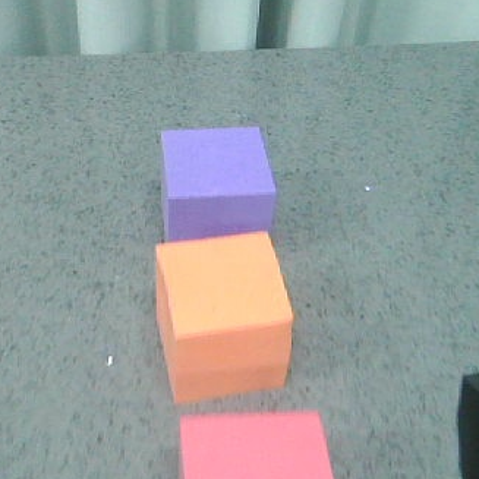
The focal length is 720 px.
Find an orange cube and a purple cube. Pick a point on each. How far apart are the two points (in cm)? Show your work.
Orange cube: pixel (221, 298), depth ≈ 34.0 cm
Purple cube: pixel (218, 188), depth ≈ 39.7 cm
Gap across the image ≈ 5.8 cm
Depth gap = 39.7 − 34.0 = 5.7 cm
Straight-line distance = √(gap across the image² + depth gap²) = √(5.8² + 5.7²) = 8.1 cm
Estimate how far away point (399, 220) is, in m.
0.470
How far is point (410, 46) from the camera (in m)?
0.611
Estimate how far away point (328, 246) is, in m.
0.451
